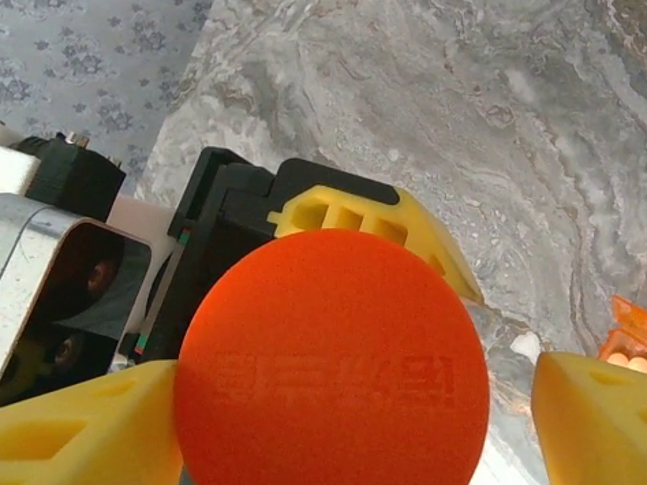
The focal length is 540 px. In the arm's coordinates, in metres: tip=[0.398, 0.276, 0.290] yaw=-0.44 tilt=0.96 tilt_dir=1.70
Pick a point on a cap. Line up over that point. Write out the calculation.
Cap: pixel (331, 379)
Where the gripper would land: (361, 381)
Gap right in the image ~ 0.003 m
Gap up in the image ~ 0.000 m
Image right, in the arm's axes = (cos(yaw), sin(yaw)) = (cos(-0.44), sin(-0.44)) = (0.905, -0.426)
Image up, in the arm's axes = (-sin(yaw), cos(yaw)) = (0.426, 0.905)
Move = gap right * image right + gap up * image up = 0.003 * (0.905, -0.426) + 0.000 * (0.426, 0.905) = (0.003, -0.001) m
Target = tip + move = (0.398, 0.276) + (0.003, -0.001) = (0.401, 0.275) m
Length of the move = sqrt(0.003**2 + (-0.001)**2) = 0.003 m
Already lined up (within 0.02 m)? 0.003 < 0.02, so yes
